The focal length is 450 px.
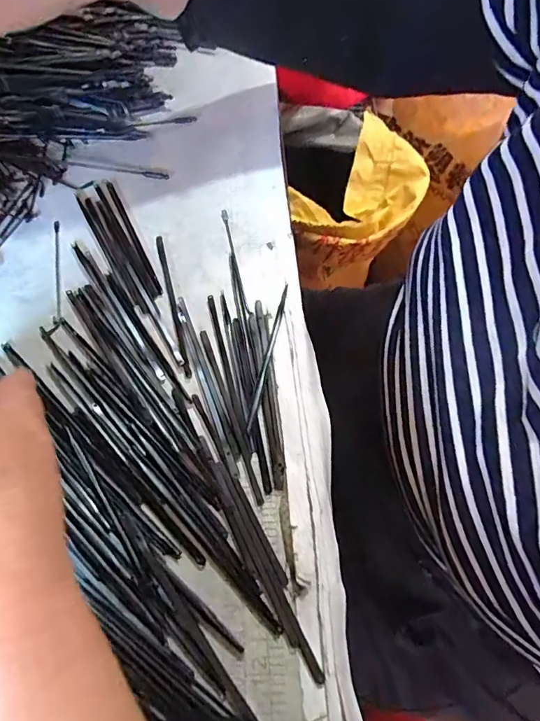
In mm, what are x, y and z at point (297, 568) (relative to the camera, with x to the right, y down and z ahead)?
(11, 93, 202)

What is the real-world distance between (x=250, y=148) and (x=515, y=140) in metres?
0.181

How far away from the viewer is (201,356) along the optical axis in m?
0.249

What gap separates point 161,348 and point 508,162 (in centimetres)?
19.3

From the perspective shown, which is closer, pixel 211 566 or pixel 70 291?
pixel 211 566

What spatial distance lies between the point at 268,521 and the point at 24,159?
11.26 inches

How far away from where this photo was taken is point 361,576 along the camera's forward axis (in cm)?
49.2

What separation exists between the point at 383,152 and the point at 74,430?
669mm

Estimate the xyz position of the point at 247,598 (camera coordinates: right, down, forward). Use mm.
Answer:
(-11, 106, 199)

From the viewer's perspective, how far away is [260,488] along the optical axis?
0.729 feet

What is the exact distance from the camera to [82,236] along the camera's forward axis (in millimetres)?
278

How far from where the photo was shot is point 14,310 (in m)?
0.251

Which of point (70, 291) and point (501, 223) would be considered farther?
point (70, 291)

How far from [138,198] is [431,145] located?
72.2 cm

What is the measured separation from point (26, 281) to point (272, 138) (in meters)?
0.205

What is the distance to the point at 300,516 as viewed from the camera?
0.698ft

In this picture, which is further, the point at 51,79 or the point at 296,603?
the point at 51,79

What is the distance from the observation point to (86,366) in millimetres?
238

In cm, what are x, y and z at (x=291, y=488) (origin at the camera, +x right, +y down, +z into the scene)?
(0.9, 6.2, 22.0)

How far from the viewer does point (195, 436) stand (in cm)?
22.8

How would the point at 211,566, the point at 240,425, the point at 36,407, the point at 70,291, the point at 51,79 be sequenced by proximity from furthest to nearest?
the point at 51,79 → the point at 70,291 → the point at 240,425 → the point at 211,566 → the point at 36,407

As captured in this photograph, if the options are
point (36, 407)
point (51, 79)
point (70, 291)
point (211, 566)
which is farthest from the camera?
point (51, 79)

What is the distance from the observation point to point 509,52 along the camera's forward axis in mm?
244
